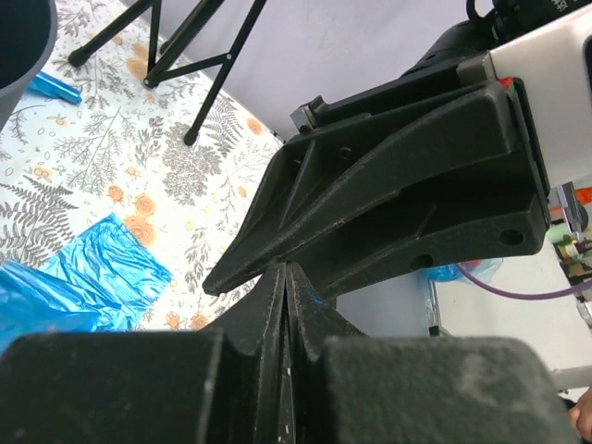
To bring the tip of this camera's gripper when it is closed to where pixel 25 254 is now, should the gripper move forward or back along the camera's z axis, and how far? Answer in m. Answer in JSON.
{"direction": "forward", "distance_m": 0.205}

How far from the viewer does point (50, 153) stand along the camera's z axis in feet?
1.355

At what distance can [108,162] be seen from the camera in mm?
462

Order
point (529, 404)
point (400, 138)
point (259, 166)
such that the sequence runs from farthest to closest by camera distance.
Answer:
1. point (259, 166)
2. point (400, 138)
3. point (529, 404)

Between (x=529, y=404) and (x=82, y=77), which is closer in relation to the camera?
(x=529, y=404)

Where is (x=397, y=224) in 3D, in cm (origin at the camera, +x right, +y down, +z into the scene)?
(4.5, 0.0, 14.9)

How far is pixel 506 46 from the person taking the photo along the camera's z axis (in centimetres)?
11.8

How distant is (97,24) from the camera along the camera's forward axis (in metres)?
0.540

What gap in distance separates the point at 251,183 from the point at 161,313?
0.295m

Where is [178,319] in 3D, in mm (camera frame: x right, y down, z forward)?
(-136, 116, 444)

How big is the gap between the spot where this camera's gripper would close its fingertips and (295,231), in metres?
0.022

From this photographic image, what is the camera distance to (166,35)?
68.6cm

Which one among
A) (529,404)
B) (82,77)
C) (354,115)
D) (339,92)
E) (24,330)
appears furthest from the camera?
(339,92)

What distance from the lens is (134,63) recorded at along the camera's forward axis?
0.562 metres

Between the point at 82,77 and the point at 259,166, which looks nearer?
the point at 82,77

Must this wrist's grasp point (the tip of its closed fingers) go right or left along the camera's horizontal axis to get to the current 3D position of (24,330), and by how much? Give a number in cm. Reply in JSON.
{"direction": "left", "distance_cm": 24.1}

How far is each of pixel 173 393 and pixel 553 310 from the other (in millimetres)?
2568

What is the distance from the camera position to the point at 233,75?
2.375 ft

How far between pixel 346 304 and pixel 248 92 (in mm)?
477

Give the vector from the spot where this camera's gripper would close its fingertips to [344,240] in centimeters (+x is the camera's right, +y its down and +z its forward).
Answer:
(2.6, -1.1, 0.8)

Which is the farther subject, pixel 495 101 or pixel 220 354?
pixel 495 101

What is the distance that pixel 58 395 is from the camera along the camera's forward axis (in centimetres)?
3.0

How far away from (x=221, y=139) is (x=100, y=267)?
1.067 ft

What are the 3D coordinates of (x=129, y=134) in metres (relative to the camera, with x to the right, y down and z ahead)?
(-0.222, -0.127, 0.504)

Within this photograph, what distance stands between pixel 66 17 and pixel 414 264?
597 millimetres

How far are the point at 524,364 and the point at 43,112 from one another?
52.3 centimetres

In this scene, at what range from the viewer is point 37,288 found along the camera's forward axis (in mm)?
348
